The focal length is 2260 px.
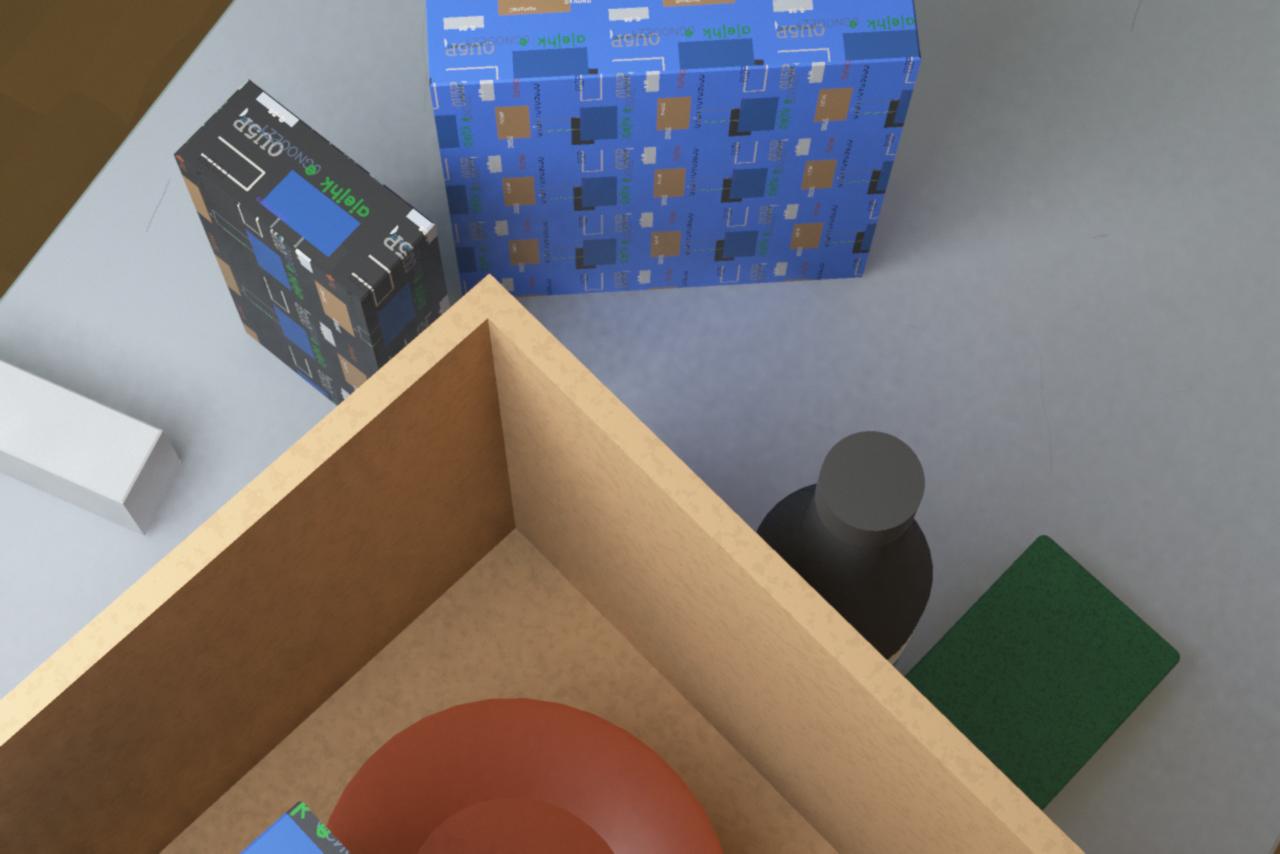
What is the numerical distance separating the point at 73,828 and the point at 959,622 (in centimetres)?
32.7

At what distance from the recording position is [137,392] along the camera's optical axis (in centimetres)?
89.5

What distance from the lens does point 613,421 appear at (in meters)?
0.66

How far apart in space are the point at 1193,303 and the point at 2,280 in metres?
1.13

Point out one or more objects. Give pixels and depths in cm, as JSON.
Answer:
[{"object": "sponge", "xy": [1043, 669], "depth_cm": 83.6}]

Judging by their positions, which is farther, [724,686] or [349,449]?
[724,686]

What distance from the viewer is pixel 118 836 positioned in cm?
77.7

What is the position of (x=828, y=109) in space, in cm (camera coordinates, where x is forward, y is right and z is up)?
(77.2, 6.4, 10.9)

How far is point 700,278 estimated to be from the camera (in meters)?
0.91

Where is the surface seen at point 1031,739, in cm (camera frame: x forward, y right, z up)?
(82.7, 14.3, -11.5)

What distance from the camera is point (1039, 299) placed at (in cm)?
91.4

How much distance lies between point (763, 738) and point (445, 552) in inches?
5.31

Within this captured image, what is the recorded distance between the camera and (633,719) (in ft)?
2.79

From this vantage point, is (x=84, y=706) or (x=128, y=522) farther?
(x=128, y=522)

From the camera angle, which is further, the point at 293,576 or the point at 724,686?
the point at 724,686

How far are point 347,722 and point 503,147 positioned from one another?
22.7 centimetres

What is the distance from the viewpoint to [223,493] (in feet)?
2.89

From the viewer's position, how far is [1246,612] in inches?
34.33
